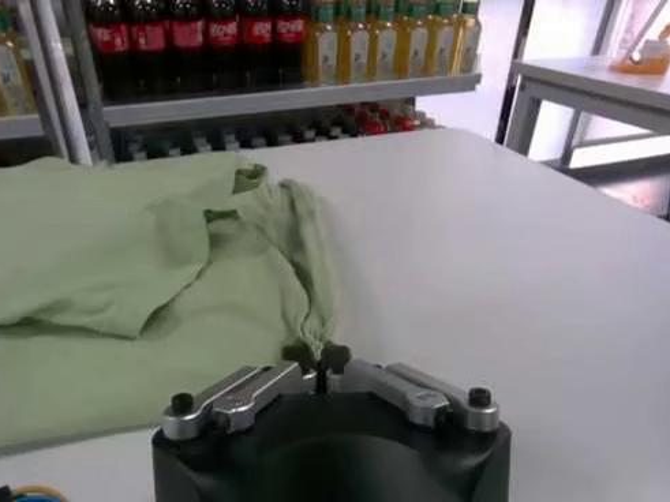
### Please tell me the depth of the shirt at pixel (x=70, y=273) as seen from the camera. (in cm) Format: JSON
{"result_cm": 29.7}

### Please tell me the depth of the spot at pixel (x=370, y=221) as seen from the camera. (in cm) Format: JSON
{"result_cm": 38.7}

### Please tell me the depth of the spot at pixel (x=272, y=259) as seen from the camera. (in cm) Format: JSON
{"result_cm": 32.9}

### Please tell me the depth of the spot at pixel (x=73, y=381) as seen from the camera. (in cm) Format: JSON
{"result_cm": 23.1}

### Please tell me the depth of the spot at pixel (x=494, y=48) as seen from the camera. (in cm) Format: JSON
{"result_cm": 175.8}

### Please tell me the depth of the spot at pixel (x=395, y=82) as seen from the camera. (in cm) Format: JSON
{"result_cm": 107.4}

